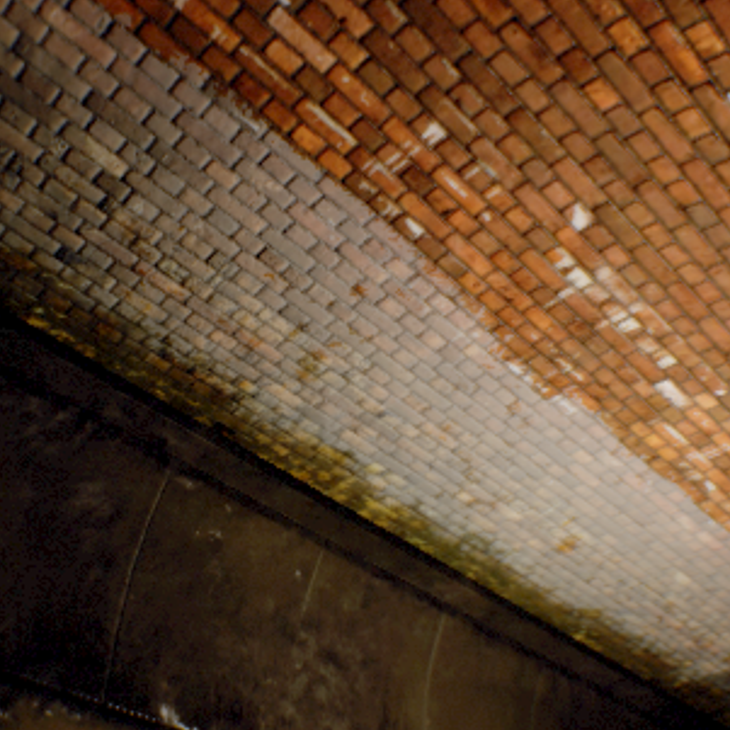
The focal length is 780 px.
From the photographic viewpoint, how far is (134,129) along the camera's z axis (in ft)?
10.3

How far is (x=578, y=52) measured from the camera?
2954 mm

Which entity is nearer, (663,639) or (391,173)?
(391,173)

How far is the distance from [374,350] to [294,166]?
1.17 meters

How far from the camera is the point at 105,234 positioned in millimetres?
3470

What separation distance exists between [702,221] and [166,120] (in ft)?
7.54

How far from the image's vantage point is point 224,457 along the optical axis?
4487mm

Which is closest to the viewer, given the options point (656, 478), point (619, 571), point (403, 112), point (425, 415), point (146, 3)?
point (146, 3)

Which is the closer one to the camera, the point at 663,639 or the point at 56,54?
the point at 56,54

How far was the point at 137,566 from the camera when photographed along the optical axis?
413 cm

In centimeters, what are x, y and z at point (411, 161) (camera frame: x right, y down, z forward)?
(17, -84, 333)

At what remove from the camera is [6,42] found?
2.83m

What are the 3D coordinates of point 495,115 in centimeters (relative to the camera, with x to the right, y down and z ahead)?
(49, -97, 318)

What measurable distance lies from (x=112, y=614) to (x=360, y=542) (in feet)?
6.01

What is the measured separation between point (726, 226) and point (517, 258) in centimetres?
85

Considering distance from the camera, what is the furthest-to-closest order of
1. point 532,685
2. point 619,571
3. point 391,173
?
1. point 532,685
2. point 619,571
3. point 391,173

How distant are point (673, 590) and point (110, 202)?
498cm

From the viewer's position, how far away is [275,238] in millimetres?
3569

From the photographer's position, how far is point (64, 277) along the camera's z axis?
3.62m

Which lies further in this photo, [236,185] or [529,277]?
[529,277]

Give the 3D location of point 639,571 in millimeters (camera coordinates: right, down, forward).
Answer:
(1931, 1499, 5866)

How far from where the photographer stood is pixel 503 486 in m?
5.04

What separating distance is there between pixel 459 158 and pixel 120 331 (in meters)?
1.86
